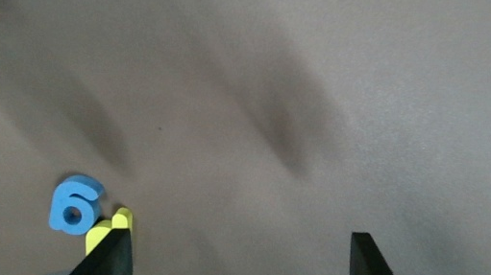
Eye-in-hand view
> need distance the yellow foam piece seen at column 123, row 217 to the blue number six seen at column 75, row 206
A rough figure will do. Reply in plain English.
Measured in 3D, the distance from the yellow foam piece seen at column 123, row 217 to the blue number six seen at column 75, row 206 is 1 inch.
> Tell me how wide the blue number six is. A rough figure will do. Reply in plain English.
The estimated width of the blue number six is 1 inch.
